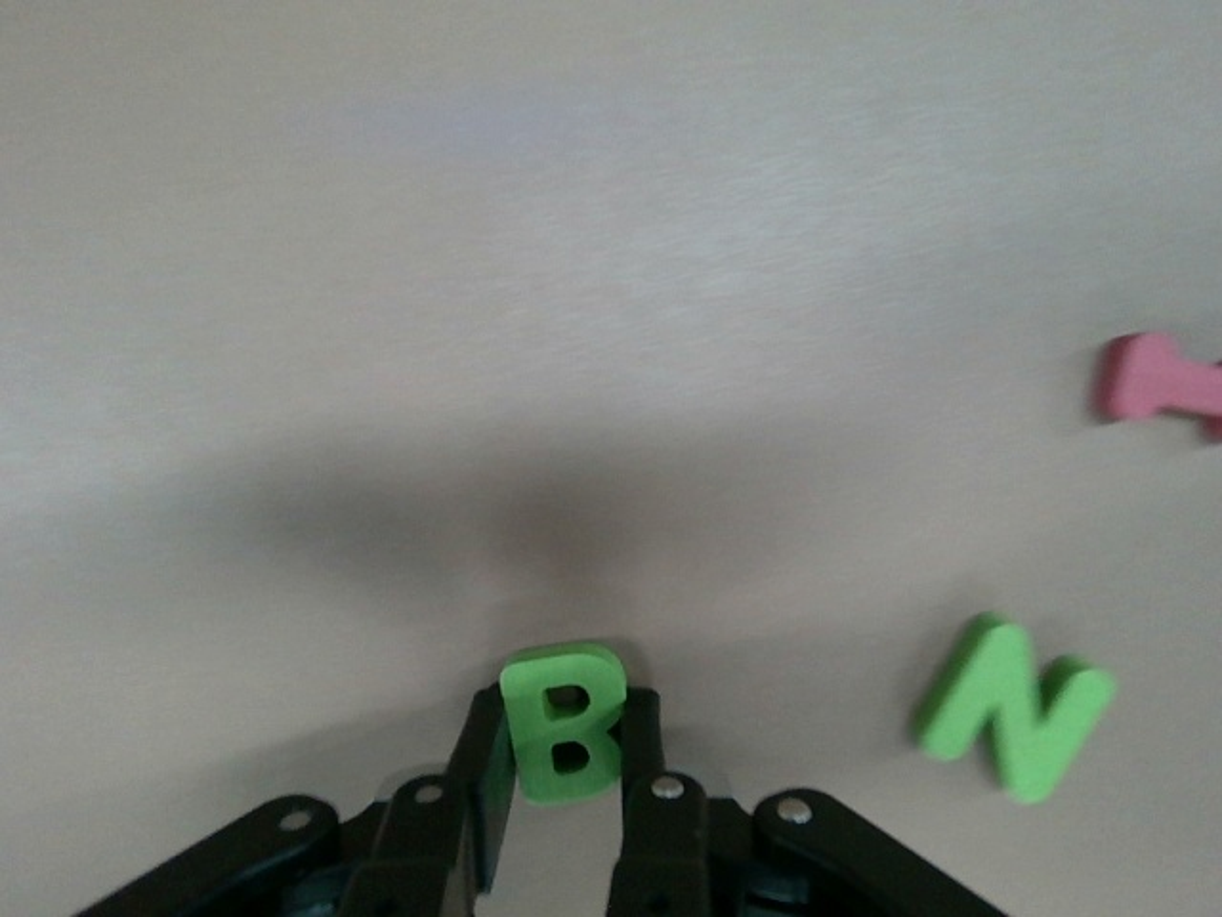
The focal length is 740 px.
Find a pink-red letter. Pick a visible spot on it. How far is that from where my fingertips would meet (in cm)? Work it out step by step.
Where the fingertips would meet: pixel (566, 730), depth ≈ 16.4 cm
Pink-red letter: pixel (1156, 379), depth ≈ 14.3 cm
Ahead = object depth − fingertip depth = 14.3 − 16.4 = -2.1 cm
Right of the fingertips ≈ 11.6 cm
Down from the fingertips ≈ -7.6 cm
Straight-line distance = √(ahead² + right² + down²) = √((-2.1)² + 11.6² + (-7.6)²) = 14.0 cm
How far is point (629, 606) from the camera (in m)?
0.154
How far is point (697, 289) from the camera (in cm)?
14.7
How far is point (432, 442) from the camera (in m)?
0.150
